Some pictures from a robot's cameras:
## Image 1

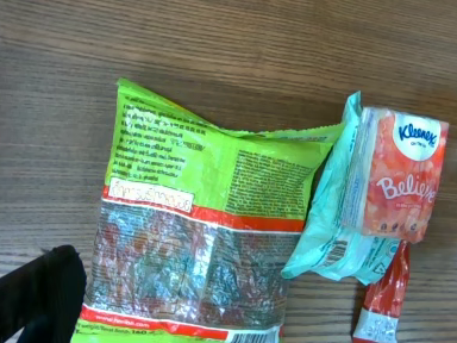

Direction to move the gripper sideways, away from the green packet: left.
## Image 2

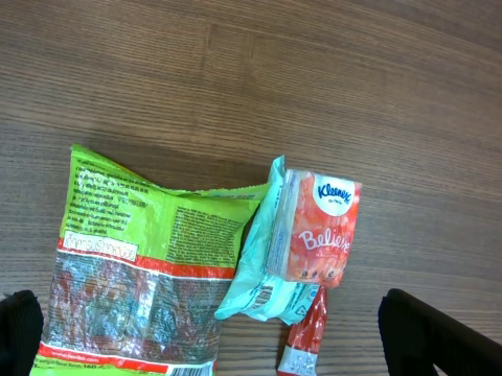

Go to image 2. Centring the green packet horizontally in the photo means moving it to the right.
